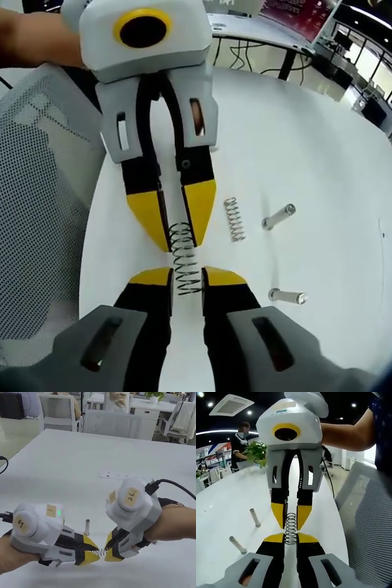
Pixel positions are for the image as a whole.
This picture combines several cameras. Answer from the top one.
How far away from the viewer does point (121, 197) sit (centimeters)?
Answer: It's 20.6cm away.
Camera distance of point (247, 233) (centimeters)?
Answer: Around 20.0cm.
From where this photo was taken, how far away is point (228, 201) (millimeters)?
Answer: That's 211mm.
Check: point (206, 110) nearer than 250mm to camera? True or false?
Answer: True
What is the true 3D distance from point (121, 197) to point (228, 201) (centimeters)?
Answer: It's about 13.5cm.
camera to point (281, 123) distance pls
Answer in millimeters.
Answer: Approximately 296mm.
